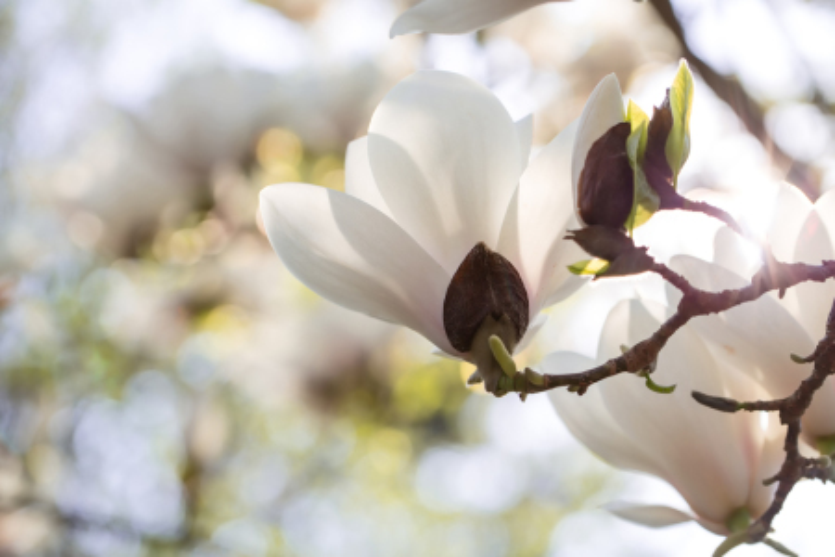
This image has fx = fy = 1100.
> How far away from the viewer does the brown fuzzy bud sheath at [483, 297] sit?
That's 11.4 inches.
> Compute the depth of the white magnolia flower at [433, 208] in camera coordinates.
Roughly 11.8 inches.
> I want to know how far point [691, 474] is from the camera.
About 13.4 inches from the camera.
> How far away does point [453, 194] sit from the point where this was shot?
Around 11.7 inches.
